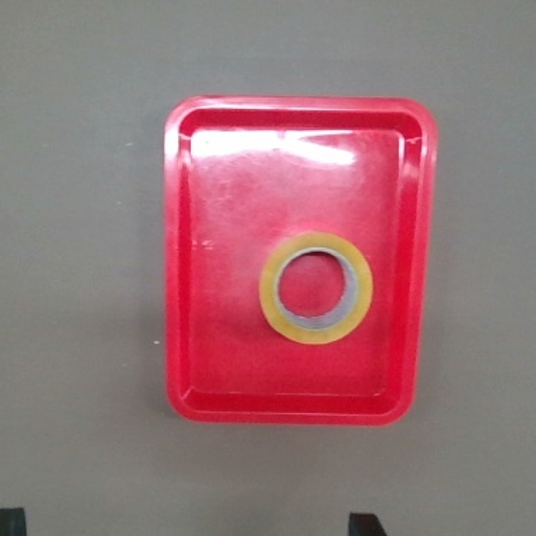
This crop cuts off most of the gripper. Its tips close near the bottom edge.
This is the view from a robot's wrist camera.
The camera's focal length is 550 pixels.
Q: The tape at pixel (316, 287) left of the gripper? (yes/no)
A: No
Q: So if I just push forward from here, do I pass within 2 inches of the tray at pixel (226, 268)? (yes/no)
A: No
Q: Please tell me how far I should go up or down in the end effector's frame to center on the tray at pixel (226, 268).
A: Up by 2.8 inches
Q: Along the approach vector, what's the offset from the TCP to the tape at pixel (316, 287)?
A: 17.0 inches
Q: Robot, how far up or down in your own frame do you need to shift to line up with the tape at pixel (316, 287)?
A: Up by 2.0 inches
